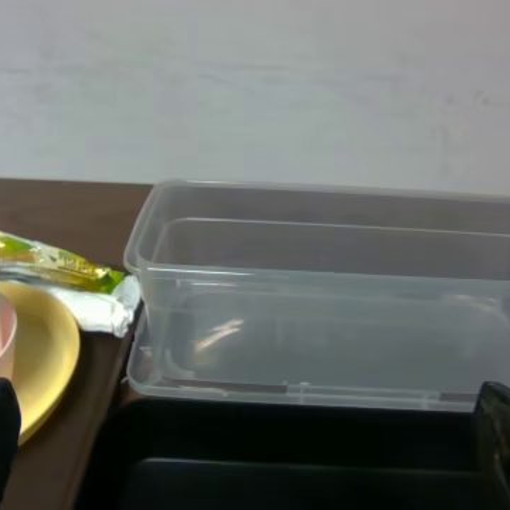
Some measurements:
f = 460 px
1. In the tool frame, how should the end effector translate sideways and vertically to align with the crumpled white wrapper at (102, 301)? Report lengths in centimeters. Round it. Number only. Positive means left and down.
(10, 10)
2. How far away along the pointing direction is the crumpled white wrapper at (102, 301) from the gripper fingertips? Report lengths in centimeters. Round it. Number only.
23
